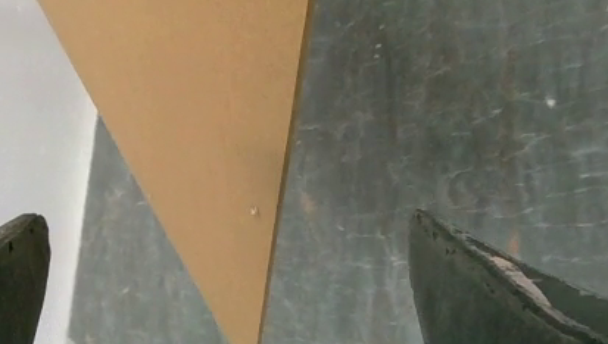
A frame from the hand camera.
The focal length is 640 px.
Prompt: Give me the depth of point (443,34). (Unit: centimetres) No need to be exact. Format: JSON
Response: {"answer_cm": 43}

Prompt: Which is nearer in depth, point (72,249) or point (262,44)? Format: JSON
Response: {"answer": "point (262,44)"}

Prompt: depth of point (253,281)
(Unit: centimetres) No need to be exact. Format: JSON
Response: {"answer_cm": 25}

